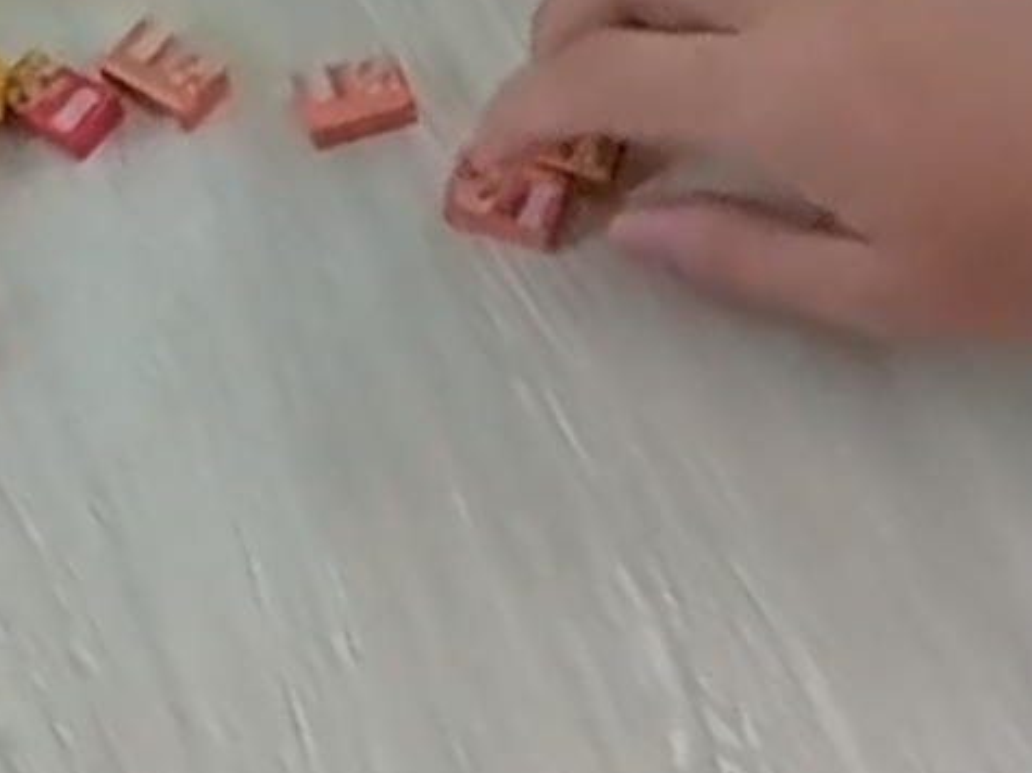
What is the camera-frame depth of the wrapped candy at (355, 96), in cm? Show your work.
Edges: (298, 114), (410, 84)
True size across the view ~ 2.7 cm
Size in pixels = sqrt((410 - 298)**2 + (114 - 84)**2) = 116 px
Focal length ~ 1710 px
Distance = focal length * true size / size in pixels = 1710 * 2.7 / 116 = 39.8 cm
